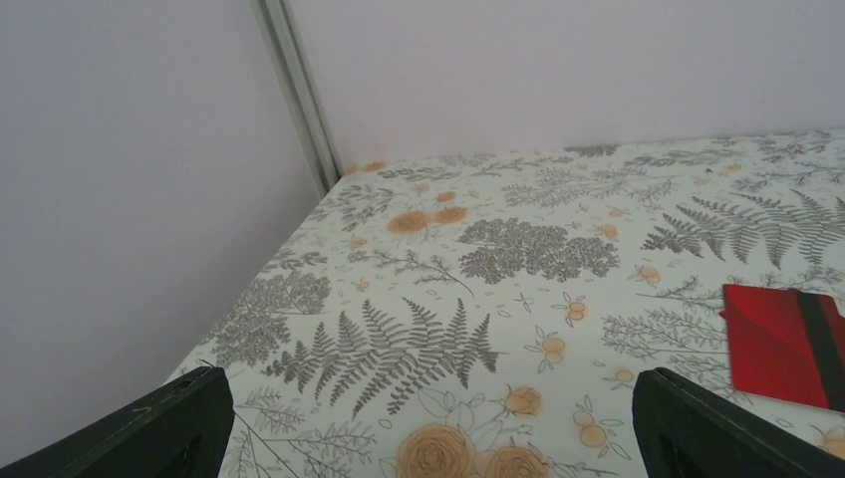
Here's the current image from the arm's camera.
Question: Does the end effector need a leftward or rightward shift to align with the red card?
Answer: right

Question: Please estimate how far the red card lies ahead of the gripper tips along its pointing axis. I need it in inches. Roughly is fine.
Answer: 5

